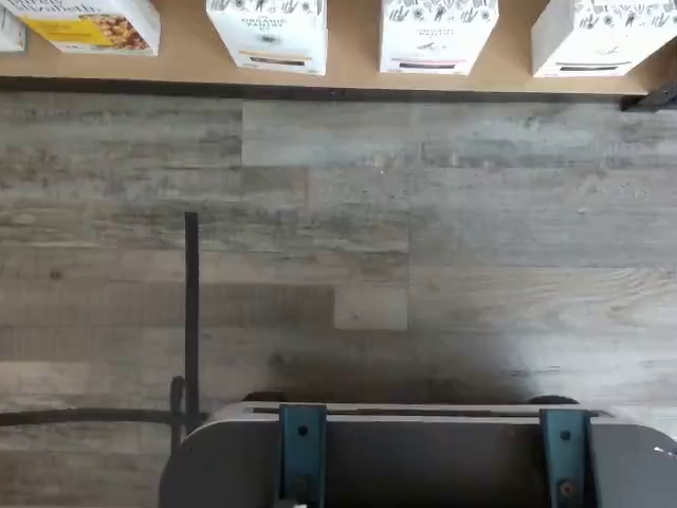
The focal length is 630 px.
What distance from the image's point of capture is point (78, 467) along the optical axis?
926 millimetres

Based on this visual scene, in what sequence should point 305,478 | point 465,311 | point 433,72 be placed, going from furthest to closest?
point 465,311, point 433,72, point 305,478

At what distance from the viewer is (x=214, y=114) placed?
0.936m

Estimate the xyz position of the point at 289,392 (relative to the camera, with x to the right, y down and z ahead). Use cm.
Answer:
(-8.4, 18.3, 92.2)

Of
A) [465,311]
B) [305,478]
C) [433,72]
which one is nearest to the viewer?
[305,478]

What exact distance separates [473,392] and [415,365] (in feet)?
0.300

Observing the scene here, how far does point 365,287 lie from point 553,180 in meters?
0.312

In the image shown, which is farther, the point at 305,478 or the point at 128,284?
the point at 128,284

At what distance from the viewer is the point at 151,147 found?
93.6 cm

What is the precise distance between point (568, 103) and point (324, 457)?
2.102 feet

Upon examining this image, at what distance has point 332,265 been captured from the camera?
92.5 centimetres

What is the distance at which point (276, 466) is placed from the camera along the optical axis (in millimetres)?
583

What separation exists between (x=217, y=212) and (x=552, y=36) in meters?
0.504

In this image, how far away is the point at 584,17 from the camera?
678mm

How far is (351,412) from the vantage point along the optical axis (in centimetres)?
63.2

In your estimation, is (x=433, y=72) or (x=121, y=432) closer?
(x=433, y=72)

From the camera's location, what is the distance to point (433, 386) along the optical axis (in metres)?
0.919

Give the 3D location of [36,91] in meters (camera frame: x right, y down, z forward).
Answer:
(-0.454, -0.254, 0.939)

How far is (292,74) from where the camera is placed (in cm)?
86.1

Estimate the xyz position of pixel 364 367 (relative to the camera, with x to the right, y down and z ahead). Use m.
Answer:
(0.025, 0.148, 0.921)

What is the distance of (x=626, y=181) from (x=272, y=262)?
1.721ft

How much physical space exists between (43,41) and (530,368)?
2.663 ft
